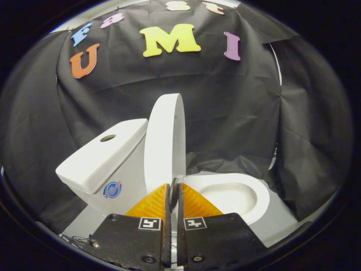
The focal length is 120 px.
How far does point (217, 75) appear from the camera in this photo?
803mm

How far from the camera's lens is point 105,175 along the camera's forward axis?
0.19m

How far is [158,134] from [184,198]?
0.295 ft

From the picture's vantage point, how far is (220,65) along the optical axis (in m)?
0.75

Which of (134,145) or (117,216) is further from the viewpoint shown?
(134,145)

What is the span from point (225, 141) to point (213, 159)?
0.25 meters

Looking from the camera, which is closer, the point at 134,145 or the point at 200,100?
the point at 134,145

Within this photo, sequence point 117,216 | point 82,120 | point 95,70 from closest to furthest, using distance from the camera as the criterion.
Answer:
point 117,216, point 95,70, point 82,120

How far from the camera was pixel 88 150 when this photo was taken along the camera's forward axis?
0.816 feet

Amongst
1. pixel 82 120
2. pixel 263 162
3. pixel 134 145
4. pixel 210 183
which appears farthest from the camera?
pixel 263 162

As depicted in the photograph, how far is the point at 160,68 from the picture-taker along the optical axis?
73.7 cm

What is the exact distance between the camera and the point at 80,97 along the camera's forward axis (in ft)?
2.40

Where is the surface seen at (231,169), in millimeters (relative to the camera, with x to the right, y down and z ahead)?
(539, 413, 1156)

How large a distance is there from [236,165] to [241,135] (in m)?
0.37

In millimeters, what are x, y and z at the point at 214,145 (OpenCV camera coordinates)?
(329, 112, 1123)

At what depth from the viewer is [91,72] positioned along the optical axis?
647 mm

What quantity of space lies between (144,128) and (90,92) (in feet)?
2.60

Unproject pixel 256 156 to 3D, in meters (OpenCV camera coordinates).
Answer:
(0.795, 0.248, 1.060)

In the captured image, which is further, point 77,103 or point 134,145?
point 77,103

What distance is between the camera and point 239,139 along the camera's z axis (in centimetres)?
107.1

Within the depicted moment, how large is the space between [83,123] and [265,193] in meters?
1.43

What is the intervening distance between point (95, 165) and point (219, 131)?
1.02 m

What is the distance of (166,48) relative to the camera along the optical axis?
63.1cm
